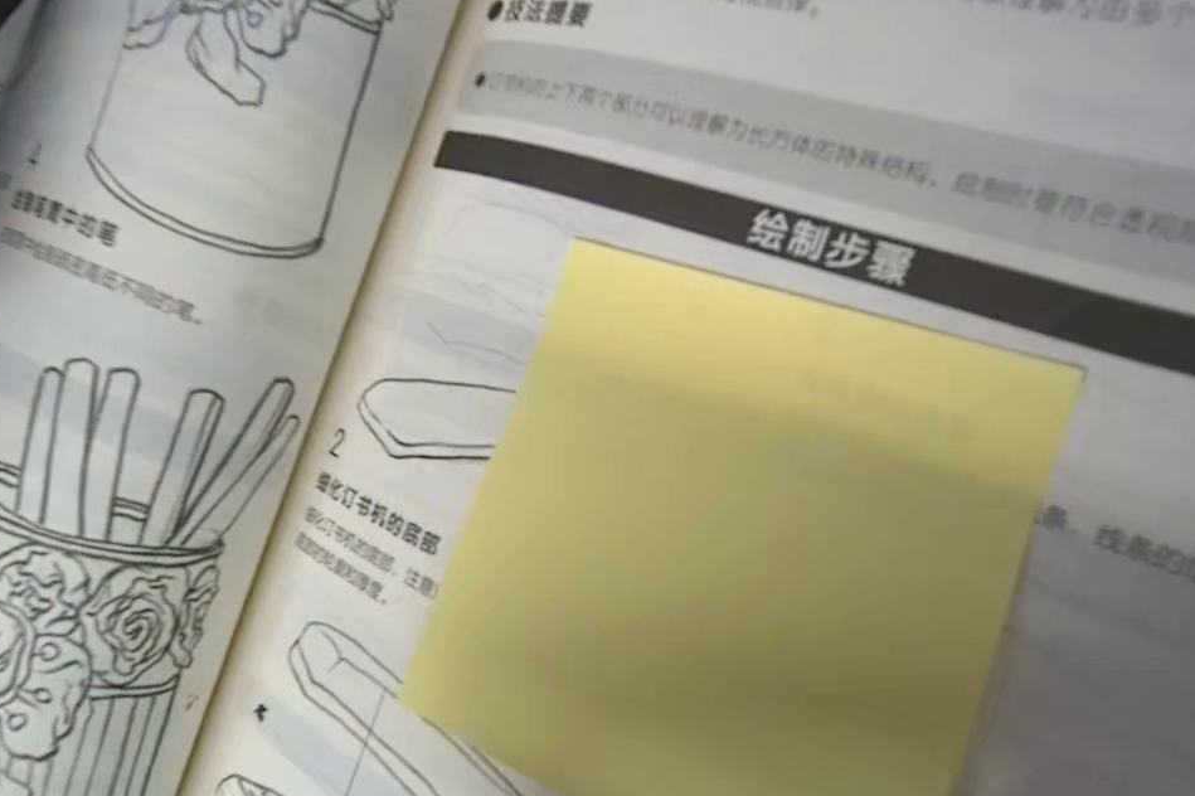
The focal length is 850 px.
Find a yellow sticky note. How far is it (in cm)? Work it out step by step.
Location: (729, 586)
Edges: (485, 475), (988, 666)
Apparent span = √((988 - 485)² + (666 - 475)²) = 538 px
Actual span ≈ 8.2 cm
Depth = focal length × actual span / apparent span = 850 × 8.2 / 538 = 13.0 cm
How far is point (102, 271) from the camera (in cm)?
14.4
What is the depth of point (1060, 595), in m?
0.11
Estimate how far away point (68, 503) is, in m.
0.14
